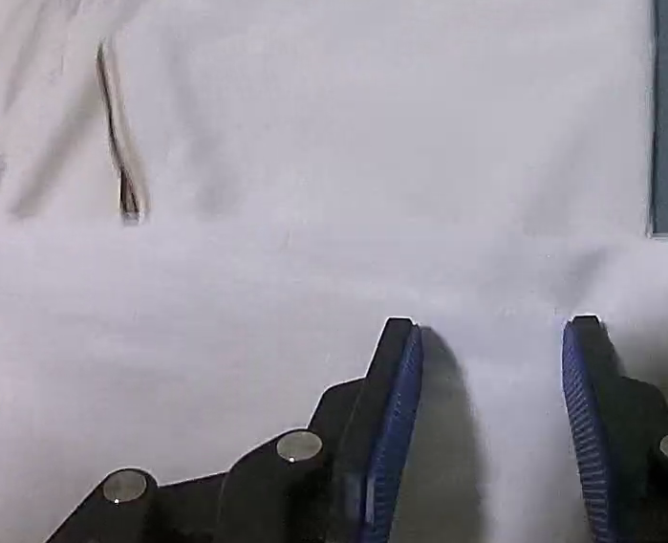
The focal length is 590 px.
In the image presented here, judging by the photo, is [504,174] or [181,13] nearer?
[504,174]

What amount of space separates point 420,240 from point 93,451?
11.7 centimetres

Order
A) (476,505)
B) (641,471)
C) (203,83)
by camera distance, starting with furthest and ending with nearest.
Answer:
(203,83) → (476,505) → (641,471)

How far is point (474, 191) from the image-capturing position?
137 mm

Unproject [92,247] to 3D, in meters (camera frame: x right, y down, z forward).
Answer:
(-0.080, -0.005, 0.181)

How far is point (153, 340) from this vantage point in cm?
16.2

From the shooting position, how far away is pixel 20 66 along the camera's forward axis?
27.5cm

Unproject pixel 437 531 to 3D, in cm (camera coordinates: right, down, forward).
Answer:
(1.9, 5.6, 11.6)

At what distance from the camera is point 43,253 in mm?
192

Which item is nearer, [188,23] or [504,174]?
[504,174]

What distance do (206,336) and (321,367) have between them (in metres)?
0.035

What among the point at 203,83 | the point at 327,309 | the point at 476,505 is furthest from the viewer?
the point at 203,83

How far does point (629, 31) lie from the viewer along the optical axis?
0.133 m

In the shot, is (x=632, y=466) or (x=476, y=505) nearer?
(x=632, y=466)

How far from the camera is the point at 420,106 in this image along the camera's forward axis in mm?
151

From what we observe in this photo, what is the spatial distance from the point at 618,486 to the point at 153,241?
14.1 cm

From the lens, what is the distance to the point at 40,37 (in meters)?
0.272

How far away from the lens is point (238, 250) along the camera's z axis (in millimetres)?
157

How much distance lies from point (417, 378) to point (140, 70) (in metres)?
0.155

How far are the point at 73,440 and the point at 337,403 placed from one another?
11.4 cm

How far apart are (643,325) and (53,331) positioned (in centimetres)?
17.3

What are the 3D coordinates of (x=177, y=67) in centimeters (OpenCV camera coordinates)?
(-5.8, -6.8, 19.4)

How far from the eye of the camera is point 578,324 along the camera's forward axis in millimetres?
108
